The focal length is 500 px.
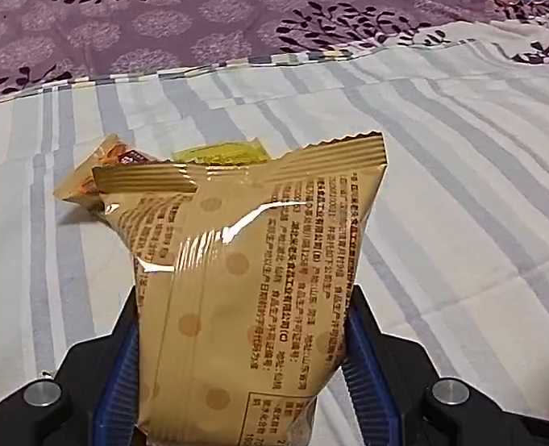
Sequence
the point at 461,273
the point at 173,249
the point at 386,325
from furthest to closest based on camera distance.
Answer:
the point at 461,273, the point at 386,325, the point at 173,249

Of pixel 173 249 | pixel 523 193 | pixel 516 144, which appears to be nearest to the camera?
pixel 173 249

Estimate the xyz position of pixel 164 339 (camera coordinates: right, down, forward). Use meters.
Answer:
(-0.023, 0.025, 0.103)

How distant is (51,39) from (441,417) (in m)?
0.795

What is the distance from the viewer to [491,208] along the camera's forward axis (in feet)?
1.215

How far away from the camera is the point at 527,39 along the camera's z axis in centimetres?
84.1

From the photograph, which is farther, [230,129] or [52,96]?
[52,96]

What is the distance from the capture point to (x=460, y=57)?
741 millimetres

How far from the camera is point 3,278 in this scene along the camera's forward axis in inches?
11.88

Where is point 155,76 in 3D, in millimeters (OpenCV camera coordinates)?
(-158, -194, 626)

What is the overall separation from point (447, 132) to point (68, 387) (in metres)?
0.440

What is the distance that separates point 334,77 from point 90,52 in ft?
1.179

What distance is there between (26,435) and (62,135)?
50.7 cm

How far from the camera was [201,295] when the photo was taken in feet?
0.348

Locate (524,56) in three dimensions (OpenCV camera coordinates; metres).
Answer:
(0.459, -0.288, 0.783)

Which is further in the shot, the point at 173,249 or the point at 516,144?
the point at 516,144

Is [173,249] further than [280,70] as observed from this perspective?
No

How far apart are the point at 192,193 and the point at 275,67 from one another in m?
0.579

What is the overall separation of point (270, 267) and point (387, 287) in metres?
0.220

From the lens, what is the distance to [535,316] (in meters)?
0.298

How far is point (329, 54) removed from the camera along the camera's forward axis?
71.1 centimetres

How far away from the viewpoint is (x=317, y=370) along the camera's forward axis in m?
0.106

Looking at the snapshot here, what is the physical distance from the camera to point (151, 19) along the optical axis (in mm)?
760
